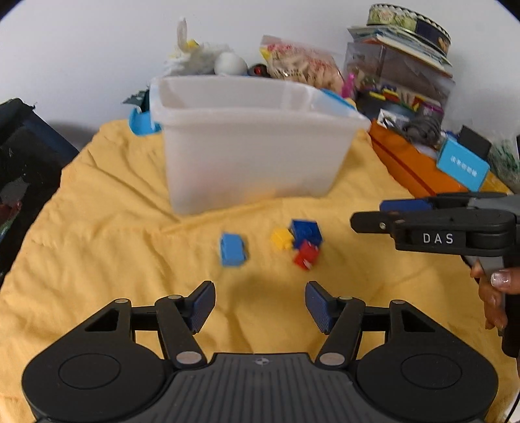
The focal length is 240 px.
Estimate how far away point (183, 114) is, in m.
0.18
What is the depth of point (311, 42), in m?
0.58
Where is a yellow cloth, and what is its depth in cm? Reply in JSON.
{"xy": [97, 228], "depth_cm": 22.5}
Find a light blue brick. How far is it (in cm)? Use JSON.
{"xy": [232, 249], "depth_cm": 22.7}
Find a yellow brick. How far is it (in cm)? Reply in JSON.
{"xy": [282, 238], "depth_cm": 25.0}
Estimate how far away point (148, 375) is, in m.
0.05
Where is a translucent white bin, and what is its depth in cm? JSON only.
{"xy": [247, 143], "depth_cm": 23.3}
